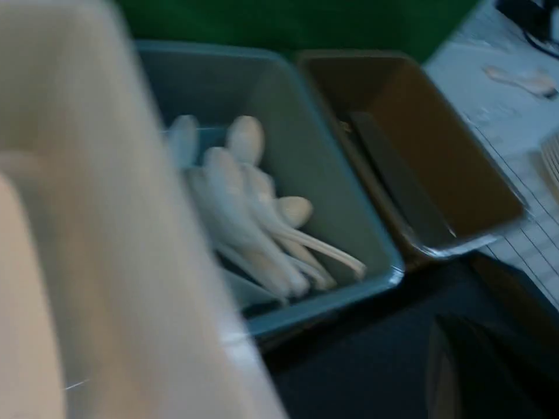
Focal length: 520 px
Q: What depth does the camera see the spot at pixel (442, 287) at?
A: 60.9 cm.
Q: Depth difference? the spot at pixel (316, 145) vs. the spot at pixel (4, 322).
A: 18.1 cm.
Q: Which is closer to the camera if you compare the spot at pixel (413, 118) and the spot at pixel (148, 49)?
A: The spot at pixel (148, 49).
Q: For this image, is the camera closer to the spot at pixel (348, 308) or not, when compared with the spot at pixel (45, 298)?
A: Nope.
